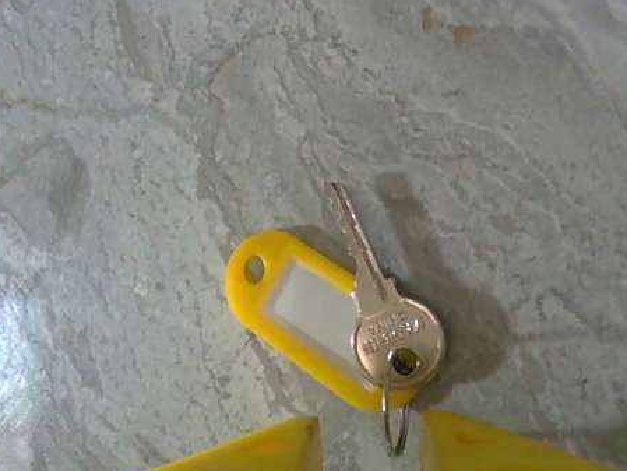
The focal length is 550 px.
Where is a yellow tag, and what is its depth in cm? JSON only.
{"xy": [286, 292], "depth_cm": 11.6}
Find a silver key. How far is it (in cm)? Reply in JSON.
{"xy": [395, 323], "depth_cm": 10.7}
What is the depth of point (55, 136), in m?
0.143
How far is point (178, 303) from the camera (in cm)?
12.7
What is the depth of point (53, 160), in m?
0.142
